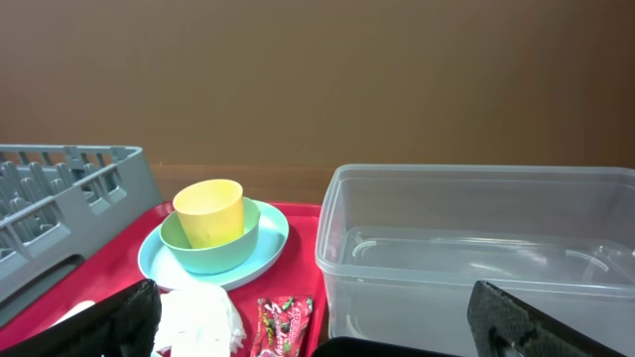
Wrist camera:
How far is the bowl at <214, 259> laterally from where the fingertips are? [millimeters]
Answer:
Should be 107 millimeters to the left.
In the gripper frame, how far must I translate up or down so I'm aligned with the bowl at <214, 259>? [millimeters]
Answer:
Shift 150 millimeters down.
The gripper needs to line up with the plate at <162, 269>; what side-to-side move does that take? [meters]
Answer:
Approximately 0.182 meters to the left.
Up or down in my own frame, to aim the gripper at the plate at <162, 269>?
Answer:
It's down.
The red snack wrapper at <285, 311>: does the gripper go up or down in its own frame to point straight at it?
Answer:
Move the gripper down.
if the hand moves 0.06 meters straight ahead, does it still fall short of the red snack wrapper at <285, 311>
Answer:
yep
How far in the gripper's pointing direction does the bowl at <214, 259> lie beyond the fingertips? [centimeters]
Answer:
20.1 centimeters ahead.
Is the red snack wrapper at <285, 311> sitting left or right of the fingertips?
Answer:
It's left for the red snack wrapper at <285, 311>.
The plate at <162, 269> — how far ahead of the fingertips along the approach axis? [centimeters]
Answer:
The plate at <162, 269>: 22.6 centimeters.
